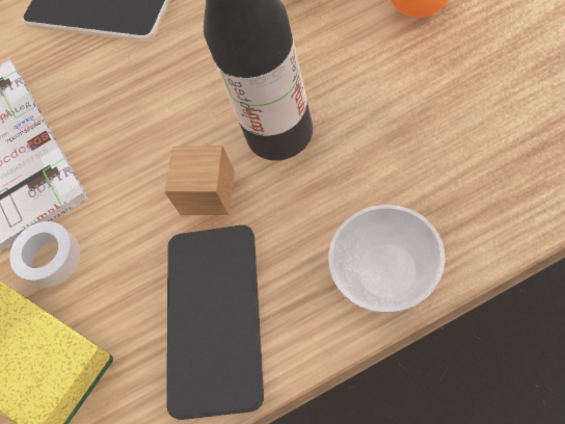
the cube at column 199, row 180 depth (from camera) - 21 inches
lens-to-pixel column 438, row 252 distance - 19 inches
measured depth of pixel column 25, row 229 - 23 inches
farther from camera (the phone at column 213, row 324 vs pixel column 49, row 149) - pixel column 49, row 149
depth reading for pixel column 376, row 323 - 19 inches
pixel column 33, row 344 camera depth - 19 inches
